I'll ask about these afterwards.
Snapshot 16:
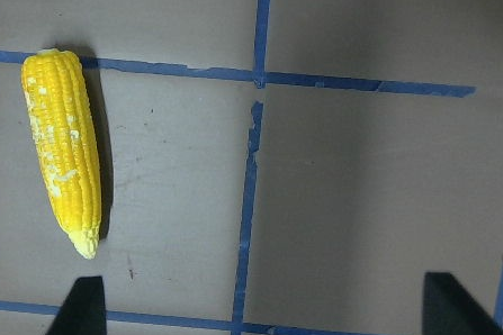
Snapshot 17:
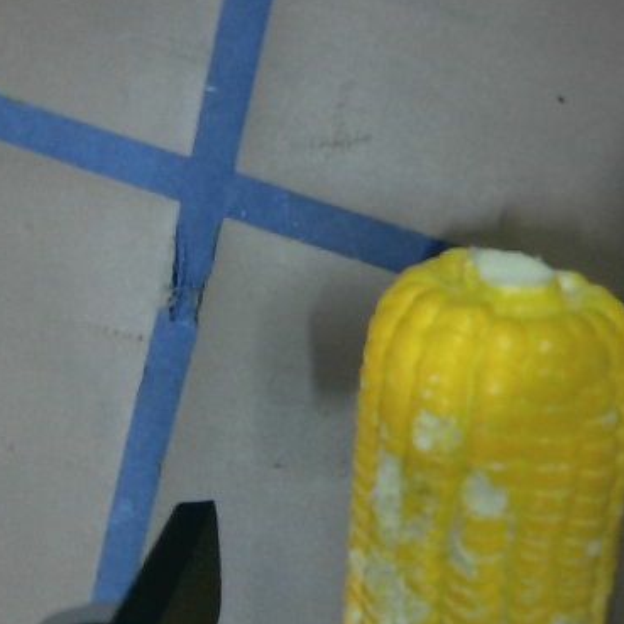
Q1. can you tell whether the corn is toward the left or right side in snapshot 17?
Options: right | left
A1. right

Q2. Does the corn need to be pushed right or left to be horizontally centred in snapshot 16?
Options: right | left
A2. right

